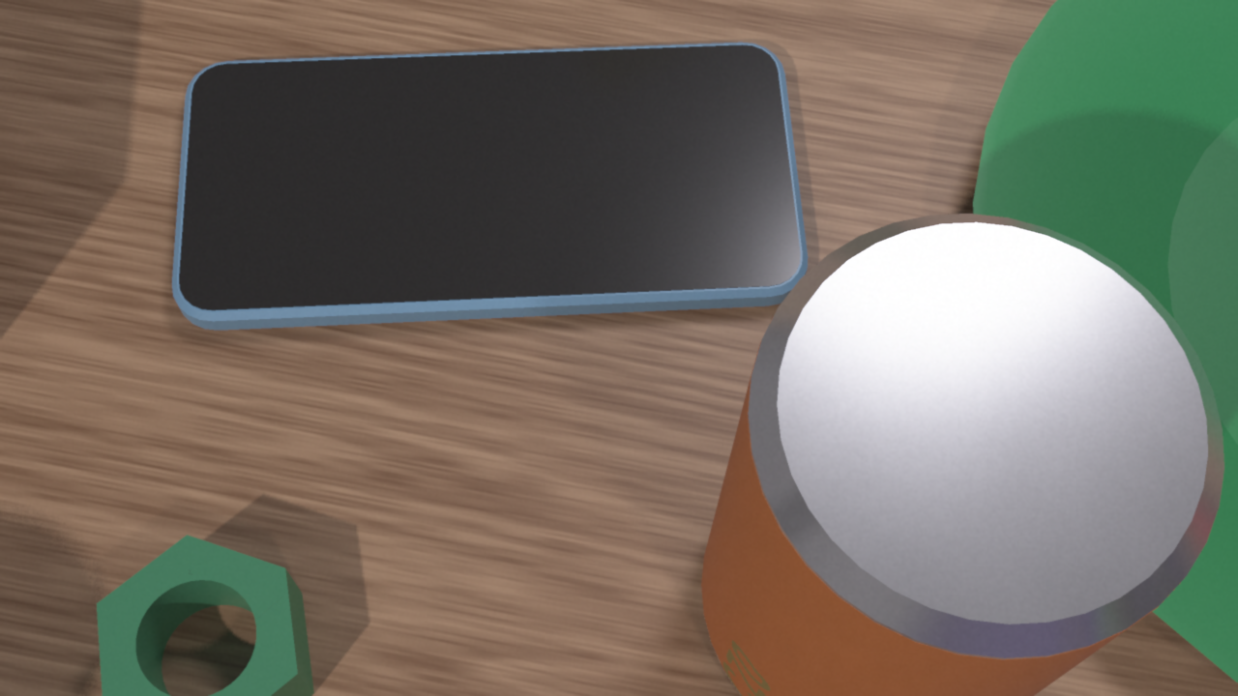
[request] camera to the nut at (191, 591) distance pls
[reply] 312 millimetres
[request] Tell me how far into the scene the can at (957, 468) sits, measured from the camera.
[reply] 224 millimetres
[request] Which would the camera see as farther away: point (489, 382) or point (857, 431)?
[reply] point (489, 382)
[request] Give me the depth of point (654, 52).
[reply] 377 millimetres
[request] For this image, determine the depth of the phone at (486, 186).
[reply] 360 millimetres
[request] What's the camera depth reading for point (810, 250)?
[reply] 364 millimetres
